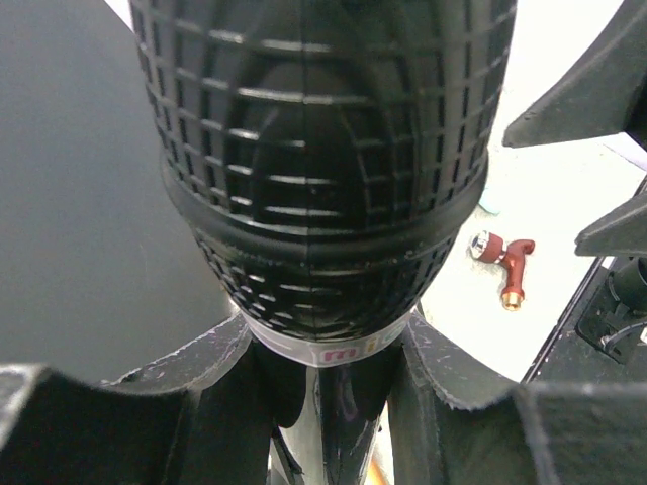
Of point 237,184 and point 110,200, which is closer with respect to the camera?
point 237,184

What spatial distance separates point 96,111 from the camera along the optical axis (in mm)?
402

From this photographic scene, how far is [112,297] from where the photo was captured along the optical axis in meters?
0.326

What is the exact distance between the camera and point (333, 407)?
102 mm

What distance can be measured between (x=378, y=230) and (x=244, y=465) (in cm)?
5.9

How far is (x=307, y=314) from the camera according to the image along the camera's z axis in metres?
0.074

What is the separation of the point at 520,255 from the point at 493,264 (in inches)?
1.38

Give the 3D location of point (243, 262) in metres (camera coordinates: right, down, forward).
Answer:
(-0.012, 0.003, 0.068)

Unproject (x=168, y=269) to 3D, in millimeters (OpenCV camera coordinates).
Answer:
(-141, 24, 410)

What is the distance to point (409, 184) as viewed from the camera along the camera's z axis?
60 millimetres

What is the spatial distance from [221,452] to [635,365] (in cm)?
59.3

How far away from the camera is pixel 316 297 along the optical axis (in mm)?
70

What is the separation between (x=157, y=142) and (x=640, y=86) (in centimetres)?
44.0

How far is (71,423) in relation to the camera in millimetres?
41

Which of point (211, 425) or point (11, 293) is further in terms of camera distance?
point (11, 293)

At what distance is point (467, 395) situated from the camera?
0.064 m

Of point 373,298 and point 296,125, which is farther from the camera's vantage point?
point 373,298

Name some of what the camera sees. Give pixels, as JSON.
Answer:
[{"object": "black mesh-headed microphone", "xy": [321, 152]}]
